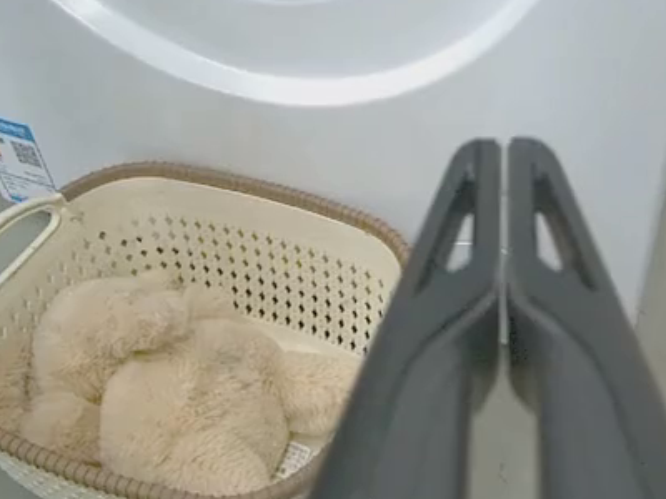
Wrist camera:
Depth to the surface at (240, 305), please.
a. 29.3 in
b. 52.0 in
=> a.
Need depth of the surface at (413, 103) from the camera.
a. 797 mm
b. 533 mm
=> b.
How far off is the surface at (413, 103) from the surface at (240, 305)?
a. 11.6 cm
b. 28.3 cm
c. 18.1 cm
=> b.
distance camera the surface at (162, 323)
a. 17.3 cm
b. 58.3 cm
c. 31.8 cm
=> b.
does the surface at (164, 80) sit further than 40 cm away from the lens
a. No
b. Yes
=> b.
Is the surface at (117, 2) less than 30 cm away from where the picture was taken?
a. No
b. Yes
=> a.
